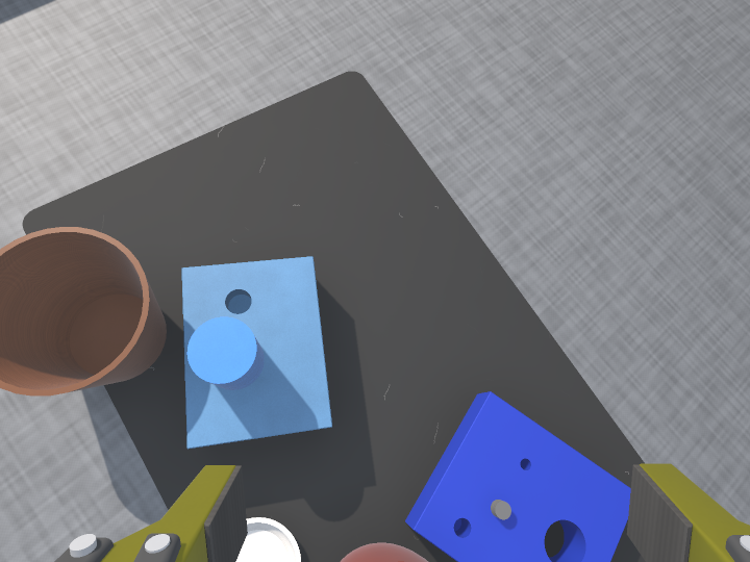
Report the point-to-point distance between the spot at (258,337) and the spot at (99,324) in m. 0.11
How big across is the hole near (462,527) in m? 0.01
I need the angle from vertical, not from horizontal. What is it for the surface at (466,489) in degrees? 90
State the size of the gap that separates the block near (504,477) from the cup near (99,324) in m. 0.19
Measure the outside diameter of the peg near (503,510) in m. 0.01
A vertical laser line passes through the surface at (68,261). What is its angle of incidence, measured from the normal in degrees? 80
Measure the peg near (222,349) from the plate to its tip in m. 0.04
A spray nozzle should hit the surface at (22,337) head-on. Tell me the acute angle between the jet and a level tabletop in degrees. 10
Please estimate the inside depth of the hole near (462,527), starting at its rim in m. 0.02
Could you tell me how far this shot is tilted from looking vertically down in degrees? 19
